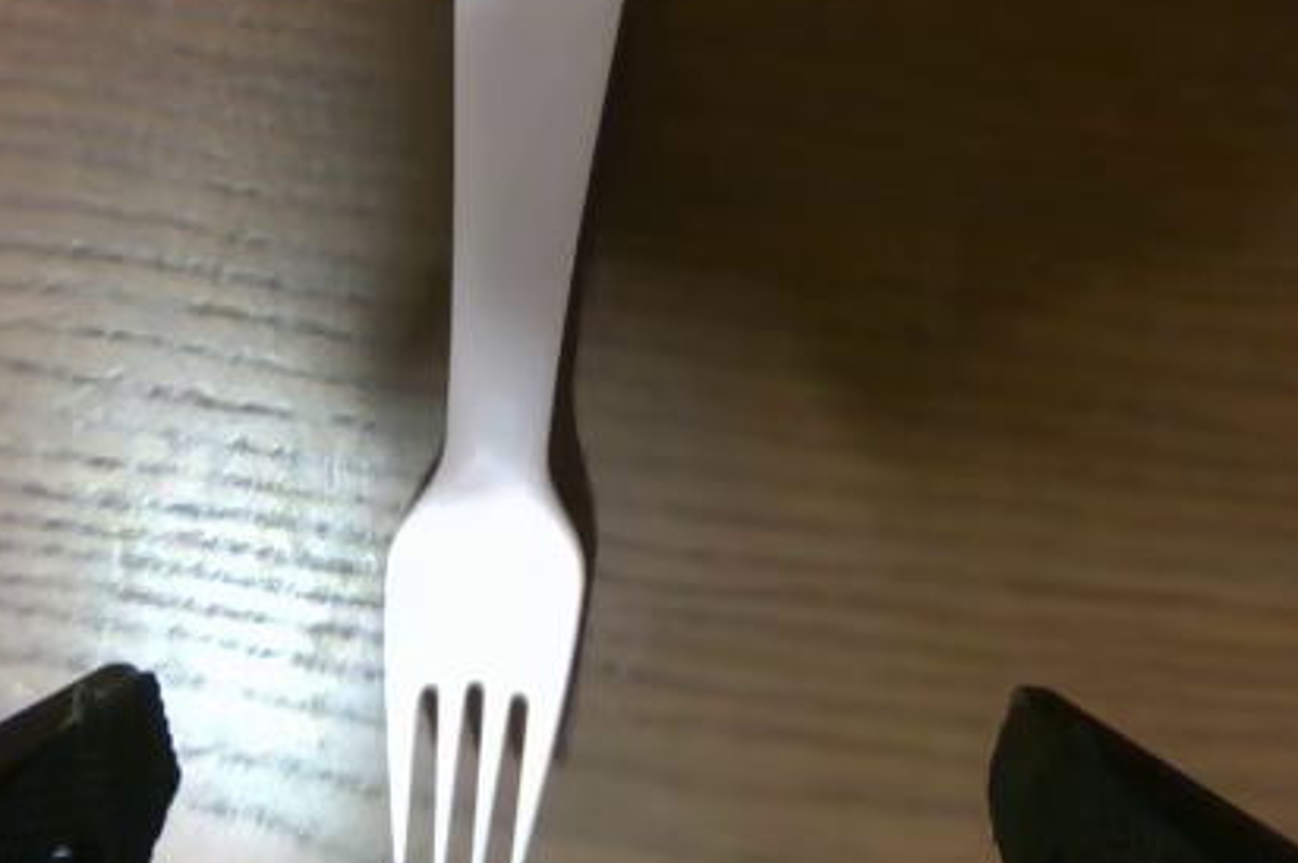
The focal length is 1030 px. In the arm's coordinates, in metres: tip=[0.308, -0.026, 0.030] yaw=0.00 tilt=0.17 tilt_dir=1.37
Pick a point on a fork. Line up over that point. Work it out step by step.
Fork: pixel (483, 615)
Where the gripper would land: (556, 580)
Offset right in the image ≈ -0.009 m
Offset up in the image ≈ -0.006 m
Image right, in the arm's axes = (cos(yaw), sin(yaw)) = (cos(0.00), sin(0.00)) = (1.000, 0.000)
Image up, in the arm's axes = (-sin(yaw), cos(yaw)) = (0.000, 1.000)
Move = offset right × image right + offset up × image up = -0.009 × (1.000, 0.000) + (-0.006) × (0.000, 1.000) = (-0.009, -0.006) m
Target = tip + move = (0.308, -0.026) + (-0.009, -0.006) = (0.299, -0.032) m
Distance to move = √((-0.009)² + (-0.006)²) = 0.011 m
Lined up before the move (within 0.02 m)? 0.011 < 0.02, so yes
